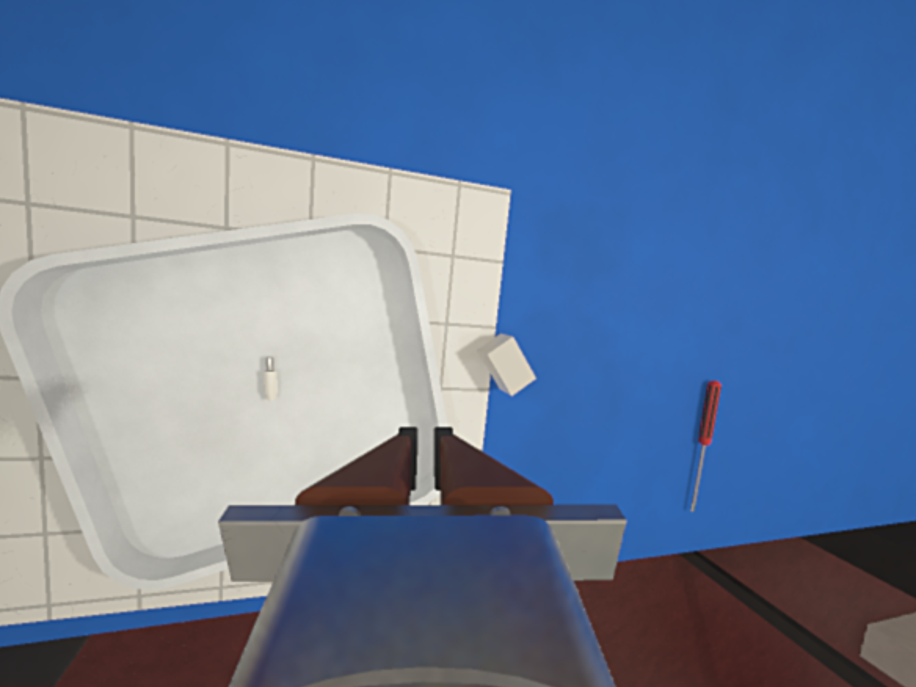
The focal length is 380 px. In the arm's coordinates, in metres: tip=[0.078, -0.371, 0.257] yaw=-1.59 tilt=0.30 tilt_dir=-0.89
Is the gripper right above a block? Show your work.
Block: at (507, 364)
Spot straight below the gripper: (372, 352)
Offset right in the picture: about 0.114 m
Offset up in the picture: about -0.011 m
Picture right, in the arm's axes = (cos(yaw), sin(yaw)) = (cos(-1.59), sin(-1.59)) = (-0.019, -1.000)
Picture up, in the arm's axes = (-sin(yaw), cos(yaw)) = (1.000, -0.019)
Move = offset right * picture right + offset up * picture up = 0.114 * (-0.019, -1.000) + (-0.011) * (1.000, -0.019) = (-0.013, -0.114) m
Target = tip + move = (0.078, -0.371) + (-0.013, -0.114) = (0.065, -0.485) m
Length of the move = sqrt((-0.013)^2 + (-0.114)^2) = 0.115 m
Lined up (within 0.02 m)? 0.115 >= 0.02, so no
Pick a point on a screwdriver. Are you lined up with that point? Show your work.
Screwdriver: at (706, 427)
Spot straight below the gripper: (372, 352)
Offset right in the picture: about 0.368 m
Offset up in the picture: about -0.095 m
Picture right, in the arm's axes = (cos(yaw), sin(yaw)) = (cos(-1.59), sin(-1.59)) = (-0.019, -1.000)
Picture up, in the arm's axes = (-sin(yaw), cos(yaw)) = (1.000, -0.019)
Move = offset right * picture right + offset up * picture up = 0.368 * (-0.019, -1.000) + (-0.095) * (1.000, -0.019) = (-0.102, -0.366) m
Target = tip + move = (0.078, -0.371) + (-0.102, -0.366) = (-0.024, -0.737) m
Length of the move = sqrt((-0.102)^2 + (-0.366)^2) = 0.380 m
Lined up (within 0.02 m)? 0.380 >= 0.02, so no
